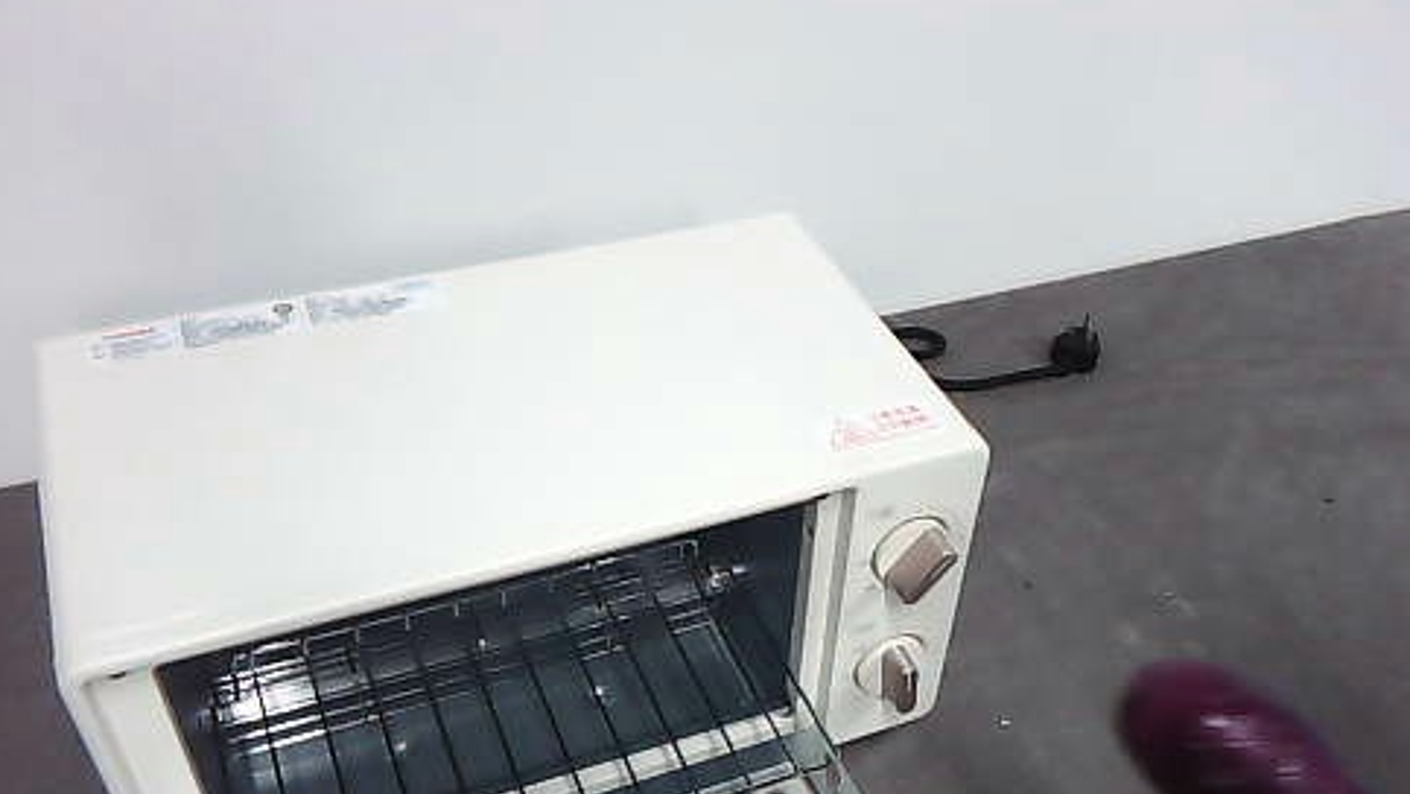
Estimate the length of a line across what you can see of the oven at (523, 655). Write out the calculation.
Actual size ≈ 35.7 cm
Edge pixels: (81, 733), (961, 580)
Size in the image = √((961 - 81)² + (733 - 580)²) = 893 px
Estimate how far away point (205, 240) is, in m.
0.765
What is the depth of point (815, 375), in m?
0.576
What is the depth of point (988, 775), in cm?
68.7
